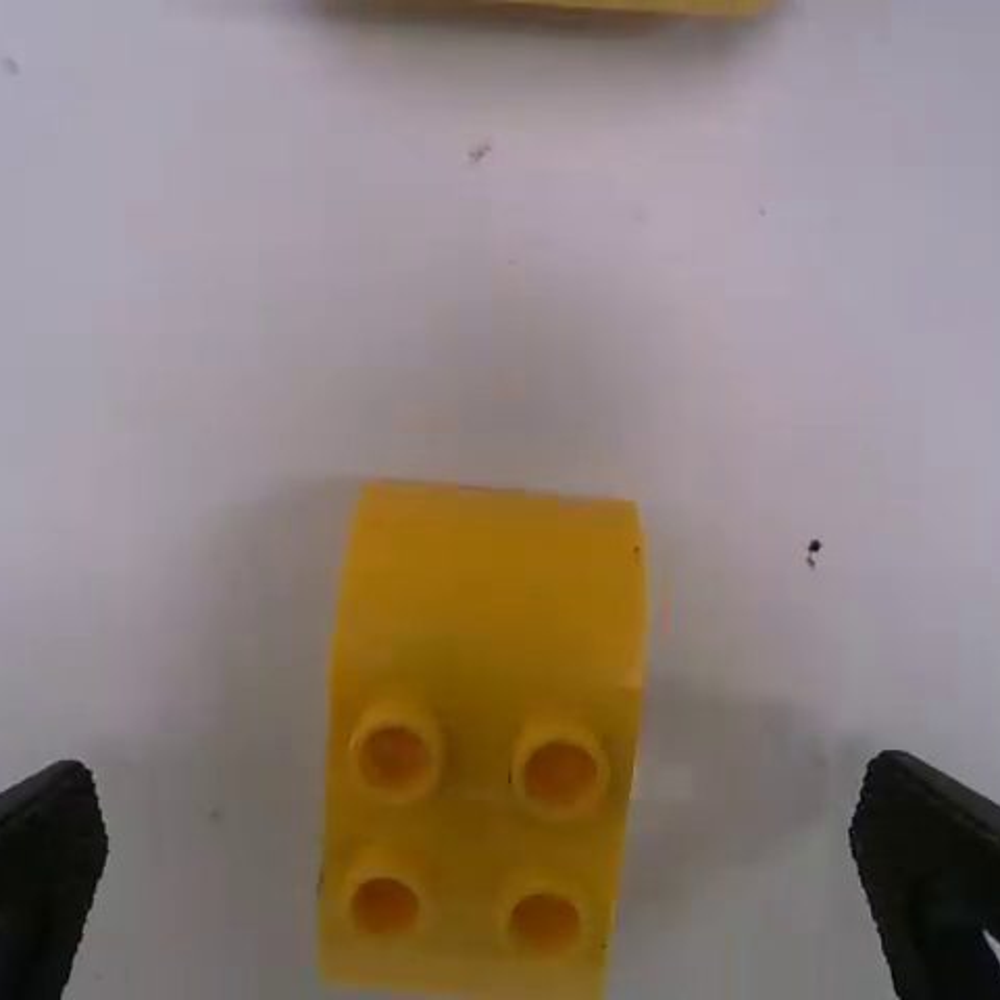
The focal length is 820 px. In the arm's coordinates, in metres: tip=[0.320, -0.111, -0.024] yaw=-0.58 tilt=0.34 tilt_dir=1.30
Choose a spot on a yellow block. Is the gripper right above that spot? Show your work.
Yellow block: pixel (492, 609)
Going straight down, the gripper lands at: (480, 802)
Offset right in the picture ≈ 0.002 m
Offset up in the picture ≈ 0.025 m
Picture right, in the arm's axes = (cos(yaw), sin(yaw)) = (cos(-0.58), sin(-0.58)) = (0.836, -0.548)
Picture up, in the arm's axes = (-sin(yaw), cos(yaw)) = (0.548, 0.836)
Move = offset right × picture right + offset up × picture up = 0.002 × (0.836, -0.548) + 0.025 × (0.548, 0.836) = (0.015, 0.020) m
New position = tip + move = (0.320, -0.111) + (0.015, 0.020) = (0.335, -0.091) m
Distance to move = √(0.015² + 0.020²) = 0.025 m
Lined up (within 0.02 m)? 0.025 ≥ 0.02, so no
